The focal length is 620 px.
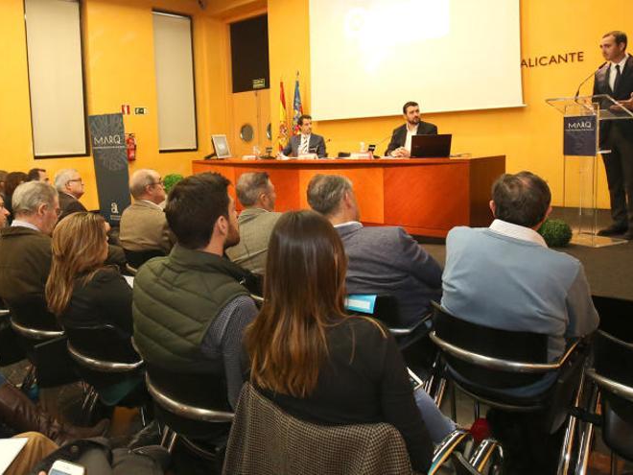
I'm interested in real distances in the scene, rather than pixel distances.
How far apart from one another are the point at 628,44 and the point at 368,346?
6.81 metres

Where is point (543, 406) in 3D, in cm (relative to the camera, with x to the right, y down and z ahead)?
(87, 65, 242)

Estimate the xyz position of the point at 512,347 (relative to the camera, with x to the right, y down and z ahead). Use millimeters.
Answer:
(721, 407, 2322)

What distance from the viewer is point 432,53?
8618 millimetres

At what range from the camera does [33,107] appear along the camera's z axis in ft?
32.5

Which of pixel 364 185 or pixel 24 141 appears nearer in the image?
pixel 364 185

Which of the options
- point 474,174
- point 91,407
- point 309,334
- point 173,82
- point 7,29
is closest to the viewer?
point 309,334

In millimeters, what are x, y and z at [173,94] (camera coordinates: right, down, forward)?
(-2806, -2795, 11925)

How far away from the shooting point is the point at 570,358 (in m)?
2.45

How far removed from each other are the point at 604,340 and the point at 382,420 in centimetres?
94

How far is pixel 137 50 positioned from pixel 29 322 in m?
9.10

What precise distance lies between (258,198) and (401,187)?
7.90 feet

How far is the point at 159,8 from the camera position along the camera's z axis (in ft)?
37.7

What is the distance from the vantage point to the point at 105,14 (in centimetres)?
1060

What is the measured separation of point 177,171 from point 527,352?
1045 cm

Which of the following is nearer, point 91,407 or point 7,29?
point 91,407

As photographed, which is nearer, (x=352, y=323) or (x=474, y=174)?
(x=352, y=323)

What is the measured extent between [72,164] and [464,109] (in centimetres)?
653

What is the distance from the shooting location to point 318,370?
1.51 m

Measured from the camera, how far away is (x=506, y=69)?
7890mm

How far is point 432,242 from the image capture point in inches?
232

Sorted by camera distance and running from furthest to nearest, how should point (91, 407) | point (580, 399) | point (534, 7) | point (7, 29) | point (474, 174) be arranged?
point (7, 29), point (534, 7), point (474, 174), point (91, 407), point (580, 399)

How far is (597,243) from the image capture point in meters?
5.01
